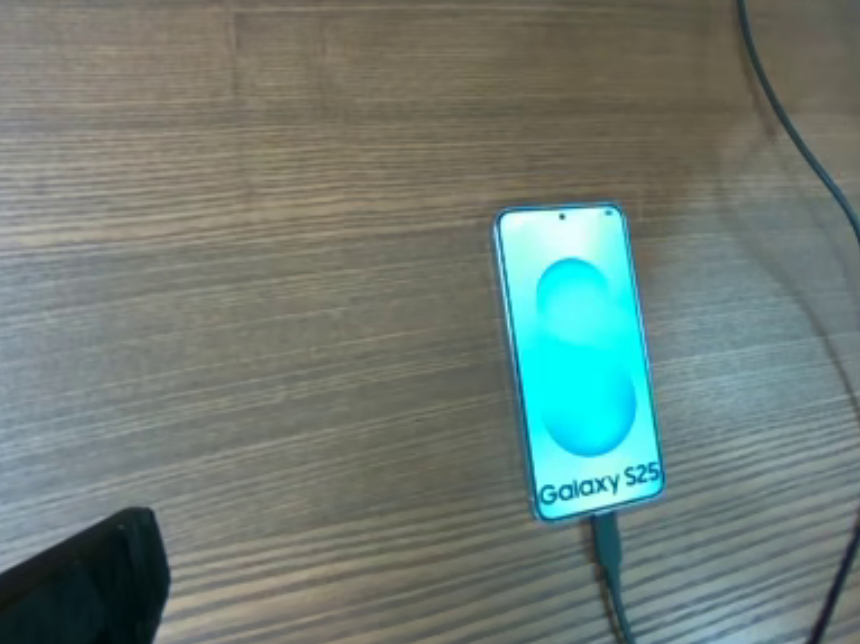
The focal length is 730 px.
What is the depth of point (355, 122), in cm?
32.8
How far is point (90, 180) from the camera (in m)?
0.28
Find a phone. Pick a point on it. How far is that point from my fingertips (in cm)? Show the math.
Where the fingertips would meet: at (517, 546), depth ≈ 9.5 cm
Phone: at (564, 256), depth ≈ 35.0 cm
Ahead = object depth - fingertip depth = 35.0 - 9.5 = 25.5 cm
Right of the fingertips ≈ 2.0 cm
Down from the fingertips ≈ -4.9 cm
Total distance = √(ahead² + right² + down²) = √(25.5² + 2.0² + (-4.9)²) = 26.0 cm
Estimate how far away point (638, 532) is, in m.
0.35
